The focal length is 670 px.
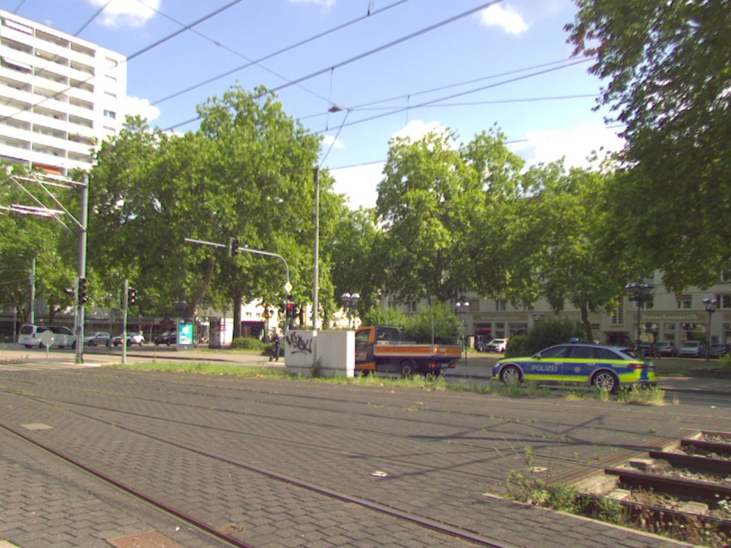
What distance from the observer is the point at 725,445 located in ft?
31.1

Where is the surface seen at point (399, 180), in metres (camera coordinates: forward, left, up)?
(71.01, -3.44, 9.50)

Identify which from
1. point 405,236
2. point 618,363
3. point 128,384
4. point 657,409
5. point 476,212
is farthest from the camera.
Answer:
point 405,236

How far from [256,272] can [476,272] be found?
87.9ft

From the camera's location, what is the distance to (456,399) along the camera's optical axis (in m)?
15.6

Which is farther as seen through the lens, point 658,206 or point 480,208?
point 480,208

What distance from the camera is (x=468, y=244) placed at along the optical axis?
69623mm

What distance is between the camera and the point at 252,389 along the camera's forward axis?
17.0 metres

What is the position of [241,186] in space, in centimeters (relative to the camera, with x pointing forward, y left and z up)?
(4724, 880, 605)

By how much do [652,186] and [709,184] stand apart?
3.05 m

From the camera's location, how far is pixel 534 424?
10833 mm

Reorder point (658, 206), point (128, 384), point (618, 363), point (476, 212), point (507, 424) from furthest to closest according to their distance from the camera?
point (476, 212) > point (658, 206) > point (618, 363) > point (128, 384) > point (507, 424)

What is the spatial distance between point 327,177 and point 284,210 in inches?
447

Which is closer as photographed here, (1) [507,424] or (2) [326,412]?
(1) [507,424]

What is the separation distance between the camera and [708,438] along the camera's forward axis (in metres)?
10.6

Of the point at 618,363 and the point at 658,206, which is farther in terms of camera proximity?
the point at 658,206

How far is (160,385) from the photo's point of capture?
691 inches

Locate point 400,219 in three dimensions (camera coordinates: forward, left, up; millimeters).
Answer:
(72577, -3608, 5621)

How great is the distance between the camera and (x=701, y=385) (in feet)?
81.8

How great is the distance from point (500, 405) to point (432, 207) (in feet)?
181

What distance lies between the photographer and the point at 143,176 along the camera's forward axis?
47895 millimetres

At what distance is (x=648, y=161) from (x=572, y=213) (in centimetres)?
2959

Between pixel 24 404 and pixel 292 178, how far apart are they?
4241 centimetres
